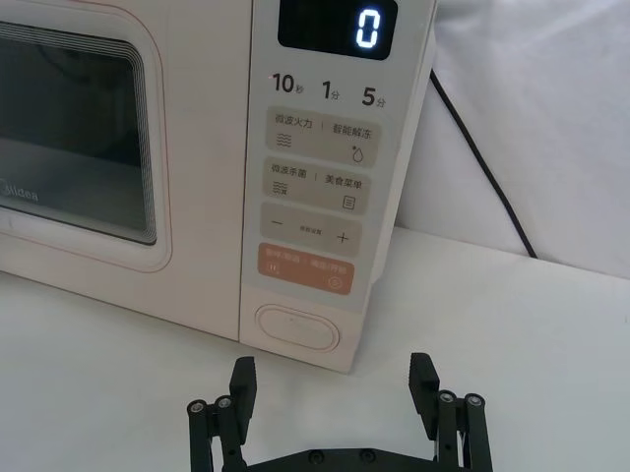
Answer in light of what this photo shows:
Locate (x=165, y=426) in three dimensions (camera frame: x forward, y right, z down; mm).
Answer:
(228, -90, 109)

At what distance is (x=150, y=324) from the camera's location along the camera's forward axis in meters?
0.302

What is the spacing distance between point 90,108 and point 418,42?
0.631ft

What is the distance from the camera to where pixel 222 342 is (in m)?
0.294

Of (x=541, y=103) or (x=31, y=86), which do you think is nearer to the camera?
(x=31, y=86)

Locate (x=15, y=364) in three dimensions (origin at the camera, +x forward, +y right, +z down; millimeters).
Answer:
(254, -200, 81)

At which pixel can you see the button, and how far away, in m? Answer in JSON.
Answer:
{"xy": [296, 327], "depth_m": 0.255}

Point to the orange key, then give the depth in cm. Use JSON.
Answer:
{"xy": [305, 271], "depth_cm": 23.4}

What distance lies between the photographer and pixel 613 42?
372 millimetres

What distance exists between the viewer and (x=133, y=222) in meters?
0.259

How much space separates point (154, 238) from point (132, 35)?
4.75 inches

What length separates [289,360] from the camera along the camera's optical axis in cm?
28.5

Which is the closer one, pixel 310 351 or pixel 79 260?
pixel 310 351

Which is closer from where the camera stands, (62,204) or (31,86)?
(31,86)

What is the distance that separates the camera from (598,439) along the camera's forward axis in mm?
255

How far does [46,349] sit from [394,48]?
0.957 ft

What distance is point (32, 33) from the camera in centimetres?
21.8

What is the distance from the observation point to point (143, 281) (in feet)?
0.908

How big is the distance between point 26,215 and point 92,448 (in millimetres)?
178
